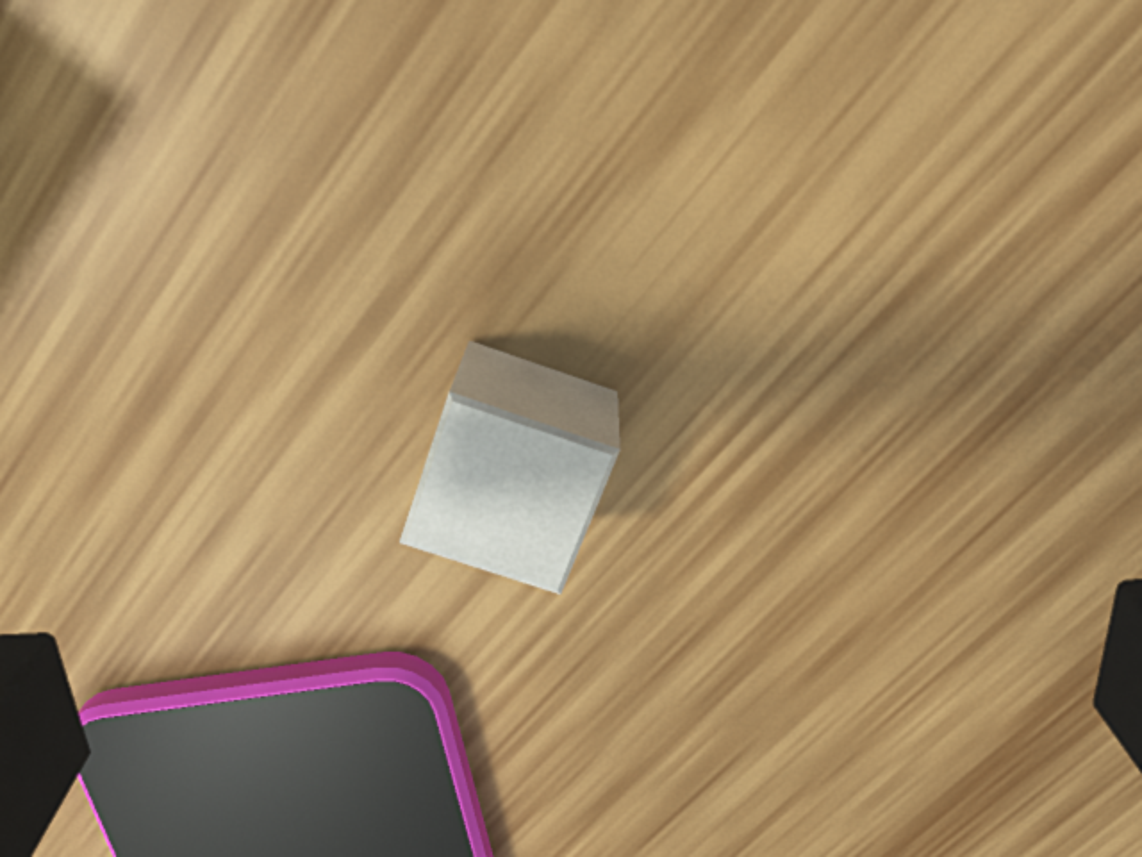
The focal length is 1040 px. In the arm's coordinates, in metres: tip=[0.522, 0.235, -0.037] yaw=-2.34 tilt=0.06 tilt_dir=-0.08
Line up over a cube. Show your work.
Cube: at (514, 468)
Where the gripper would land: (591, 462)
Offset right in the image ≈ -0.011 m
Offset up in the image ≈ 0.000 m
Image right, in the arm's axes = (cos(yaw), sin(yaw)) = (cos(-2.34), sin(-2.34)) = (-0.696, -0.718)
Image up, in the arm's axes = (-sin(yaw), cos(yaw)) = (0.718, -0.696)
Move = offset right × image right + offset up × image up = -0.011 × (-0.696, -0.718) + 0.000 × (0.718, -0.696) = (0.008, 0.008) m
Target = tip + move = (0.522, 0.235) + (0.008, 0.008) = (0.530, 0.243) m
Distance to move = √(0.008² + 0.008²) = 0.011 m
Lined up to begin with (within 0.02 m)? 0.011 < 0.02, so yes
